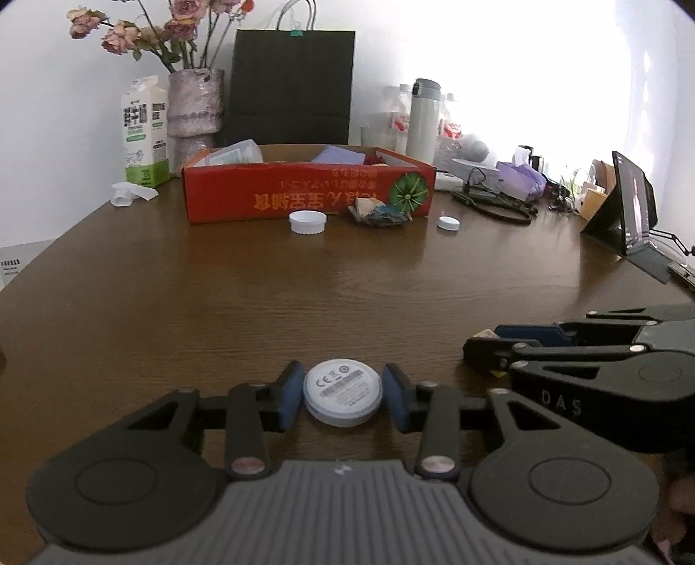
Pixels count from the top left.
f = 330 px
Tell me if the point at (370,409) is beyond 8.6 cm from the camera.
yes
Tell me if the point at (113,143) is beyond 50 cm from the camera.
yes
Tell me if the point at (617,373) is beyond 3 cm from the camera.
yes
Tell me if the point at (487,213) is beyond 70 cm from the camera.
no
Tell me if the point at (523,407) is beyond 13 cm from the camera.
no
Tell me if the point at (310,430) is beyond 30 cm from the camera.
no
How far does the point at (353,313) lie from the point of view of this shot? Report lengths in centimeters.
23.1 cm
